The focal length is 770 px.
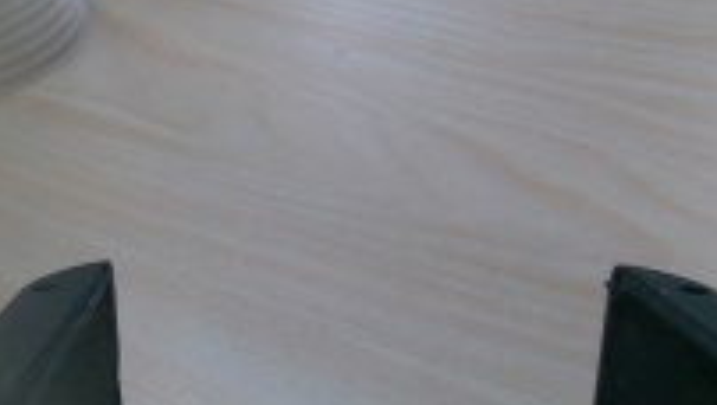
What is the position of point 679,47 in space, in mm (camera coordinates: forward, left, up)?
(227, -89, 42)

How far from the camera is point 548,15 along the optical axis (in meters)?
0.242

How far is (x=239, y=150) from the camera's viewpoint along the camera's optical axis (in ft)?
0.693

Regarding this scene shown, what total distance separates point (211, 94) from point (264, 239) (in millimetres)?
61

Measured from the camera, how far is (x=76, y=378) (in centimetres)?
8.2

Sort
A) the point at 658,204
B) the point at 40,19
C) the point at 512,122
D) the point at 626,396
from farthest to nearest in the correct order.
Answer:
the point at 40,19, the point at 512,122, the point at 658,204, the point at 626,396

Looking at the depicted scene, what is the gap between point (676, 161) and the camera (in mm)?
197

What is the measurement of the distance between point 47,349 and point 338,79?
0.163 m

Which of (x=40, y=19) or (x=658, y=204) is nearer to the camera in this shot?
(x=658, y=204)

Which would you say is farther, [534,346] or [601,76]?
[601,76]

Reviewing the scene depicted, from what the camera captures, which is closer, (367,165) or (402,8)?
(367,165)

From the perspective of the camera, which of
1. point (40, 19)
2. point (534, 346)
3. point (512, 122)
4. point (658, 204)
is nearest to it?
point (534, 346)

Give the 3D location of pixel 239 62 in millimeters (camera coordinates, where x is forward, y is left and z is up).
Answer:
(238, 37, 43)

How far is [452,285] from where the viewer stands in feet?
0.577

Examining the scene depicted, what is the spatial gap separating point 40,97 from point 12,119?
0.011m

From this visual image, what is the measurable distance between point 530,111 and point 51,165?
13.3cm

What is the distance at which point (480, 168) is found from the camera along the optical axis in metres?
0.200

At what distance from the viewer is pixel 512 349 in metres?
0.163

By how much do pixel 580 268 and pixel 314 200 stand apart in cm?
6.6

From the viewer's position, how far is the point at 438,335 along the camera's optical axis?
6.58 inches

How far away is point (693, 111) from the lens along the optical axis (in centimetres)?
20.9

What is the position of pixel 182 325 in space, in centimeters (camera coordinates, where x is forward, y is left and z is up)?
(17.3, 4.0, -2.8)

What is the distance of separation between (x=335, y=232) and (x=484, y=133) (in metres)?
0.050
